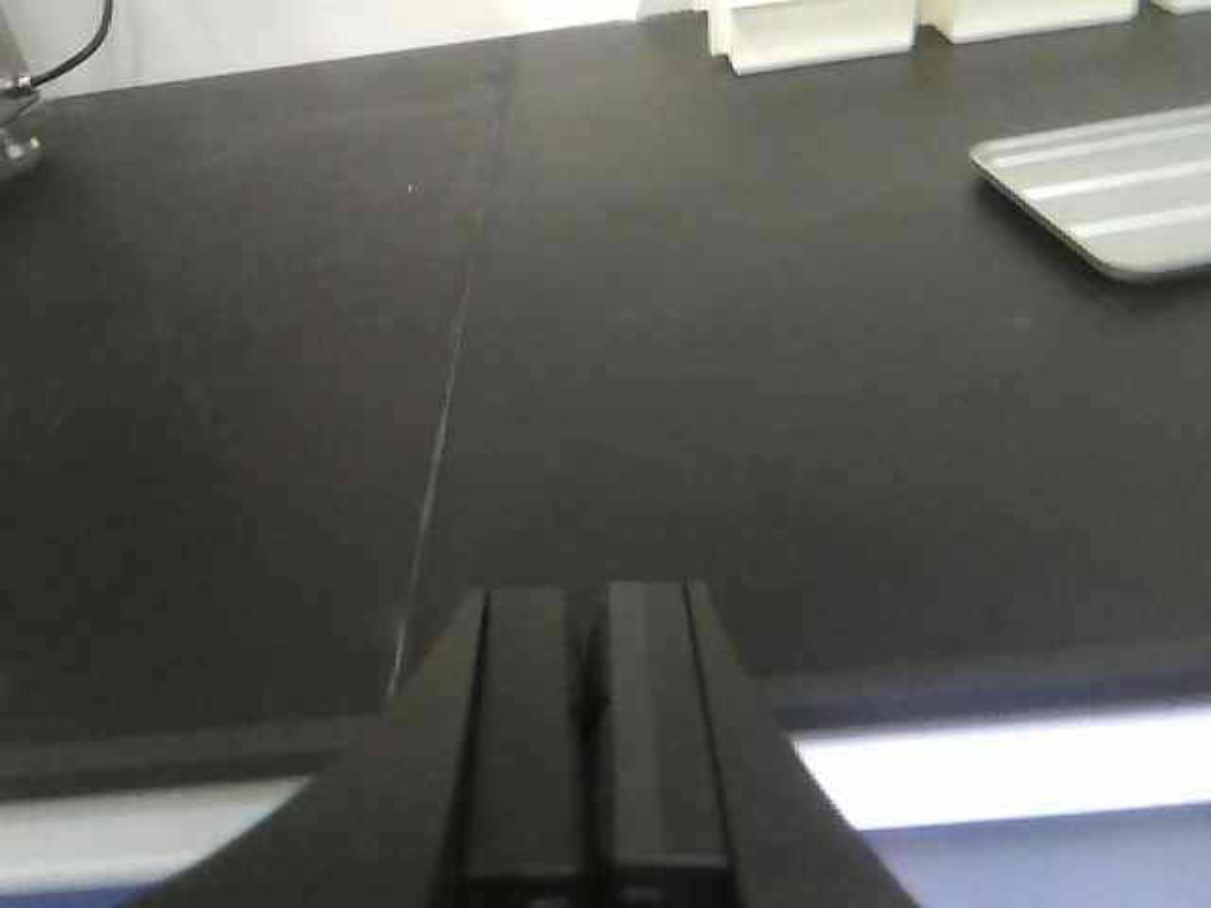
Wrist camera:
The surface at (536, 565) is 0.0 cm above the work surface.
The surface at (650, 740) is 15.0 cm above the work surface.
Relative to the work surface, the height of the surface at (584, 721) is 14.7 cm.
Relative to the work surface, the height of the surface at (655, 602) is 14.3 cm.
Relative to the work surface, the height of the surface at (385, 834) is 16.0 cm.
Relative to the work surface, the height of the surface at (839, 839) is 15.4 cm.
